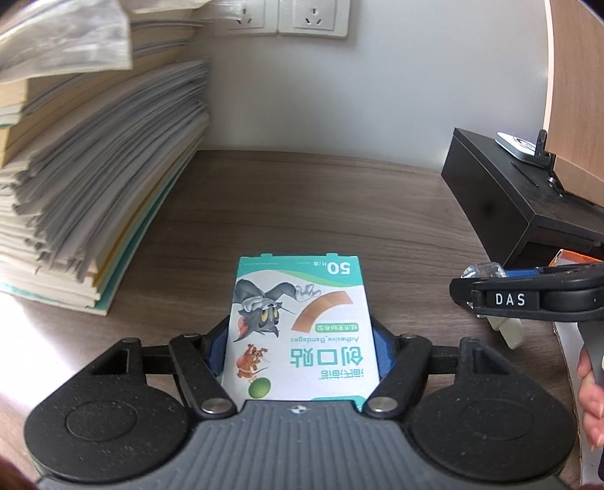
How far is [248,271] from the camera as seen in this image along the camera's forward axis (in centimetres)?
14.9

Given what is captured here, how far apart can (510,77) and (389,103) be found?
0.666 ft

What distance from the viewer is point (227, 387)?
0.350 ft

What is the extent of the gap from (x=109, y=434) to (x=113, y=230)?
0.175 meters

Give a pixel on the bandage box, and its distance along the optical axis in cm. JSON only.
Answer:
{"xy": [299, 332], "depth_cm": 12.5}

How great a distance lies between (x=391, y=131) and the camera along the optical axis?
1.154 feet

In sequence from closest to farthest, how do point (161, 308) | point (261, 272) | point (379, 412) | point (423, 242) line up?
point (379, 412)
point (261, 272)
point (161, 308)
point (423, 242)

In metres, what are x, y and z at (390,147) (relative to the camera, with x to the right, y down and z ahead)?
(0.128, -0.158, 0.368)

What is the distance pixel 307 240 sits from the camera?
0.248m

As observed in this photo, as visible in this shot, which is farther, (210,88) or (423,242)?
(210,88)

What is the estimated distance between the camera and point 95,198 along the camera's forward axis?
15.6 cm

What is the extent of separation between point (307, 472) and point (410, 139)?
1.339 ft

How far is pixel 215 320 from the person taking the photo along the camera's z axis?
0.186 meters

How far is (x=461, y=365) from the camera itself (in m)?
0.073

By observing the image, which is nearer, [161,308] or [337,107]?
[161,308]

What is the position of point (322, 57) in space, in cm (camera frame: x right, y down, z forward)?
(2.7, -25.2, 28.9)

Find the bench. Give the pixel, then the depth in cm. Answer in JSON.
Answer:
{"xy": [302, 203], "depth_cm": 28.7}

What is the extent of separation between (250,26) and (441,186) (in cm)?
32.6

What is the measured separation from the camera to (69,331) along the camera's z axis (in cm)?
16.2
